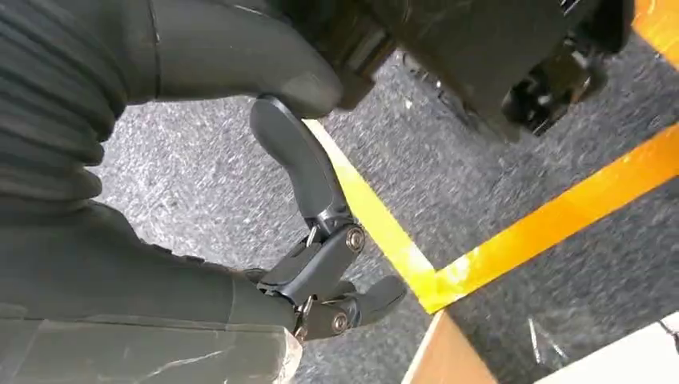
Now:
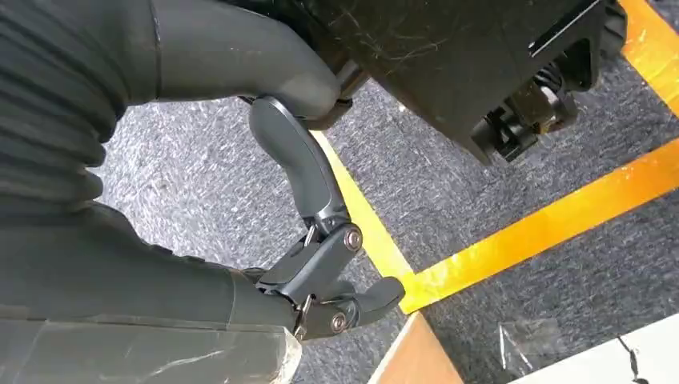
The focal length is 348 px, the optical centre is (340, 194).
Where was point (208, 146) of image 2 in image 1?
[216, 160]
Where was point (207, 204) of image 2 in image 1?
[219, 218]
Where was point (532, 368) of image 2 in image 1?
[568, 360]
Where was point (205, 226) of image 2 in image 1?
[218, 240]
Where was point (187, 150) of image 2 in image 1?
[195, 166]
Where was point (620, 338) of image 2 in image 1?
[661, 321]
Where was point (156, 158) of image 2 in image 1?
[165, 176]
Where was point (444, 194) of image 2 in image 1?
[459, 186]
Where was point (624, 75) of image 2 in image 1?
[637, 49]
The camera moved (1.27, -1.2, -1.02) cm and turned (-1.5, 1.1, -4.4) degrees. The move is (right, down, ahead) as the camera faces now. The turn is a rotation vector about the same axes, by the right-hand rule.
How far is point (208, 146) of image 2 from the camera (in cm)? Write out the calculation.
Same point in image 1: (216, 160)
Lens distortion: small
Corrected for the turn = (216, 160) rotated by (1.5, -1.1, 4.4) degrees = (211, 141)
Disparity in y = 141 - 146 = -5 px, too small to triangulate
Estimated depth ≈ 86.2 cm
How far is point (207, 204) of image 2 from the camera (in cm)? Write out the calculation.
Same point in image 1: (219, 218)
Lens distortion: small
Corrected for the turn = (219, 218) rotated by (1.5, -1.1, 4.4) degrees = (210, 199)
Disparity in y = 199 - 204 = -5 px, too small to triangulate
Estimated depth ≈ 88.0 cm
